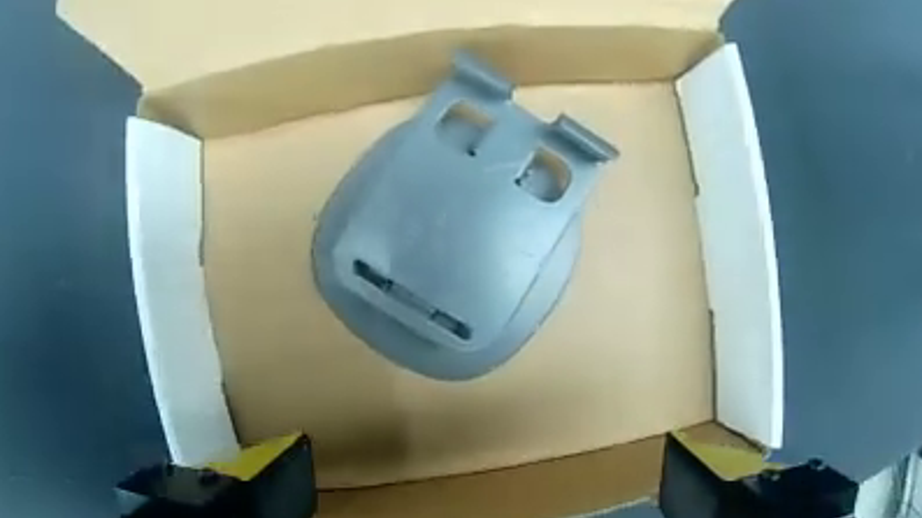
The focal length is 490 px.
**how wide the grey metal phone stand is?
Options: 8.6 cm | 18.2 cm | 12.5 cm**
8.6 cm

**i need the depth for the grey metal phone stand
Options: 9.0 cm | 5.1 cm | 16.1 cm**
16.1 cm

